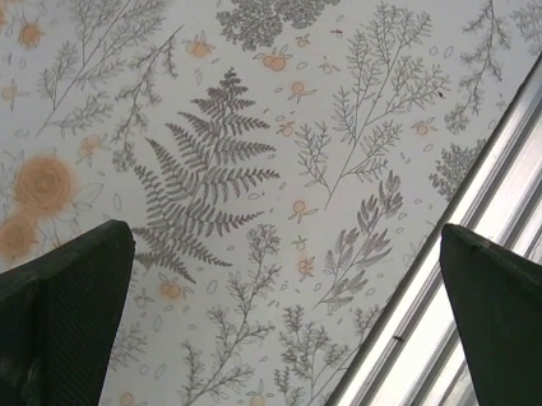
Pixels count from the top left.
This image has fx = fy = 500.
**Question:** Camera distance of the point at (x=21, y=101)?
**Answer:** 37 centimeters.

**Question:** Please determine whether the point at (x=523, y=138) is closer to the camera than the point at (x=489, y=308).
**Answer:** No.

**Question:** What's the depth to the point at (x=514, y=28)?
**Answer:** 37 centimeters.

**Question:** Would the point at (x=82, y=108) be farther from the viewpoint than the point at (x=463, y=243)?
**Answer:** Yes.

